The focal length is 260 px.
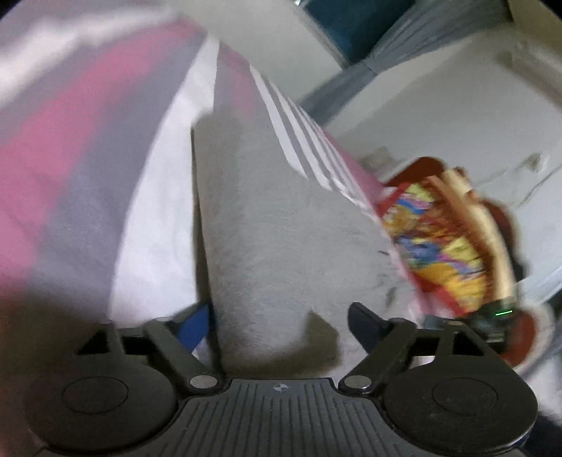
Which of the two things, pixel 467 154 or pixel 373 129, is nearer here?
pixel 467 154

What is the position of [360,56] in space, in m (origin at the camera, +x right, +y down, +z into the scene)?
(0.564, -1.370, 1.482)

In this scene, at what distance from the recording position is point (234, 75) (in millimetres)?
495

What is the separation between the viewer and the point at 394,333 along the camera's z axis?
86 mm

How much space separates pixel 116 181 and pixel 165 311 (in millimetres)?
80

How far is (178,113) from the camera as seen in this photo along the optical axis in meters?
0.219

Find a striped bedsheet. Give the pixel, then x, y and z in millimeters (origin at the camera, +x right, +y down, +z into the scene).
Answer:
(88,175), at (-107, -37, 110)

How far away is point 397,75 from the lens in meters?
1.617

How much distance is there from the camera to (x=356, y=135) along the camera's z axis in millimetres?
1943

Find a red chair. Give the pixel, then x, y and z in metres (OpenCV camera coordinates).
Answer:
[450, 238], at (0.561, -0.016, 0.747)

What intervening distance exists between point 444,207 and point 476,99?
4.198 ft

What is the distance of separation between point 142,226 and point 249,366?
0.091 m

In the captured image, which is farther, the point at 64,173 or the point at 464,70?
the point at 464,70

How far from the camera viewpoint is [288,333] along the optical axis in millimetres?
137

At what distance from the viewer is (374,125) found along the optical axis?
1.843 meters

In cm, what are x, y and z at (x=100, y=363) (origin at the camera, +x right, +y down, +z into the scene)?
(-5.3, 3.5, 5.6)

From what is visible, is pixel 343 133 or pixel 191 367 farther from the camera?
pixel 343 133

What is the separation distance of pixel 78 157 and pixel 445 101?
211.4 centimetres

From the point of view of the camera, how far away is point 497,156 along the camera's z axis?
1097 mm
